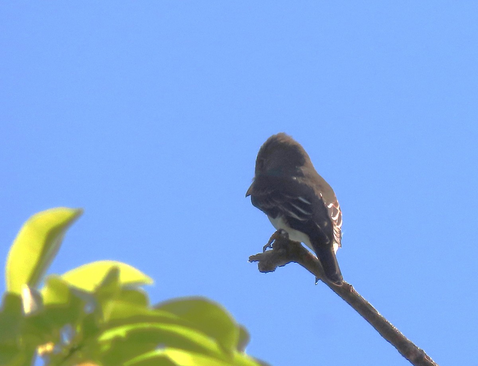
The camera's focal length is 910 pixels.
**Judging by the image, how wide do you think the bird seen at (298, 200) is (cm)?**
Probably around 5.2 centimeters.

